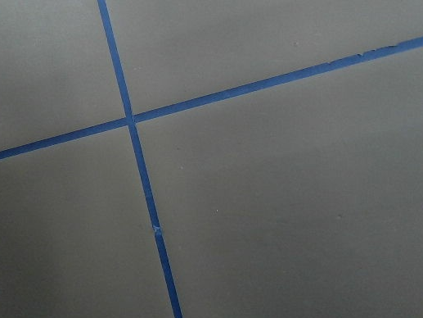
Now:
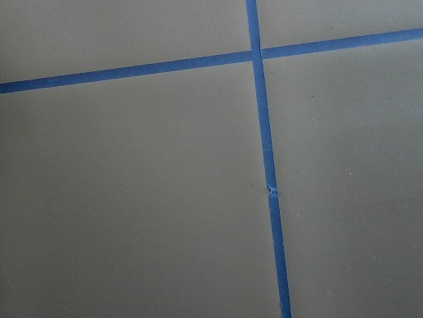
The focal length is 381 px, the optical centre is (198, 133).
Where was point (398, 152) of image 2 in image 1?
[255, 188]
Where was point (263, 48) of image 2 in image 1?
[134, 114]
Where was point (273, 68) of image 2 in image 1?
[144, 129]
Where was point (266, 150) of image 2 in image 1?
[147, 196]
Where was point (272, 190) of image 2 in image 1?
[157, 229]
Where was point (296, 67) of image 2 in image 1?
[162, 126]
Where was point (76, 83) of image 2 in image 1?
[3, 158]
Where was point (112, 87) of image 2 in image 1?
[28, 158]
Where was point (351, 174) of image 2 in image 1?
[218, 210]
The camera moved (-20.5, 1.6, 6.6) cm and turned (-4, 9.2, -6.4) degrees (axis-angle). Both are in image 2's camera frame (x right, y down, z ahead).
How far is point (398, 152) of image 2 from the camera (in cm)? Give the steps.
In image 1: (255, 188)
Lens distortion: small
Without the rotation = (255, 188) rotated by (4, -9.2, 6.4) degrees = (188, 163)
Disparity in x = 188 - 398 = -210 px
Pixels from centre = 188 - 198 = -10 px
Depth = (focal length * move right - pixels from centre * move ahead) / disparity = (381 * (-20.5) - (-10) * 6.6) / (-210) = (-7810.5 - (-66)) / (-210) = -7744.5 / (-210) = 36.9 cm
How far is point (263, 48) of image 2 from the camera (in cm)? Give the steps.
In image 1: (134, 114)
Lens distortion: small
Without the rotation = (134, 114) rotated by (4, -9.2, 6.4) degrees = (72, 75)
Disparity in x = 72 - 263 = -191 px
Pixels from centre = 72 - 198 = -126 px
Depth = (focal length * move right - pixels from centre * move ahead) / disparity = (381 * (-20.5) - (-126) * 6.6) / (-191) = (-7810.5 - (-831.6)) / (-191) = -6978.9 / (-191) = 36.5 cm
